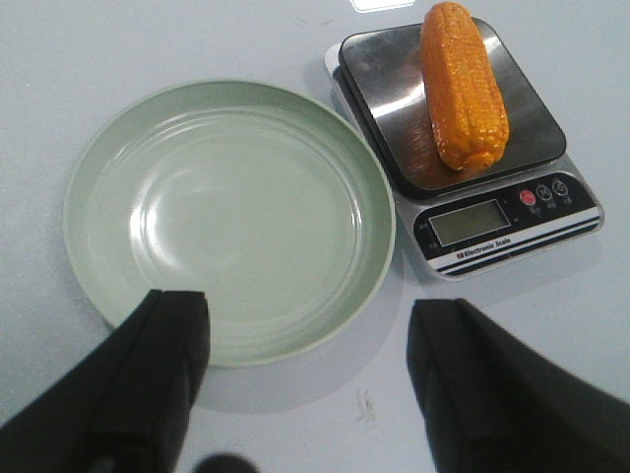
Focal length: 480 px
the pale green plate at pixel 231,218 depth value - 31.6 cm.
the spot at 315,307 depth value - 29.3 cm.
the spot at 422,228 depth value - 31.5 cm.
the spot at 22,407 depth value - 25.8 cm.
the spot at 177,222 depth value - 30.9 cm.
